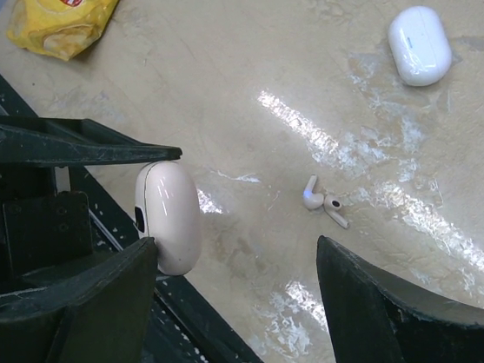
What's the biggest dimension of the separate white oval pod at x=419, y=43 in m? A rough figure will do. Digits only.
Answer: 0.06
